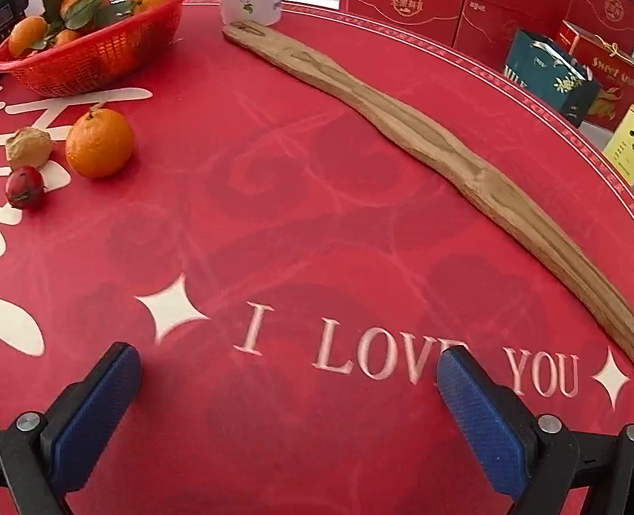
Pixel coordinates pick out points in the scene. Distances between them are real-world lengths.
Straight-line distance, the point at (x=545, y=400) to the point at (x=308, y=9): 35.5 centimeters.
The point at (x=45, y=250) sits 12.8 centimeters from the camera.
Seen from the camera, the point at (x=252, y=97) lies at a depth of 19.2 centimeters.
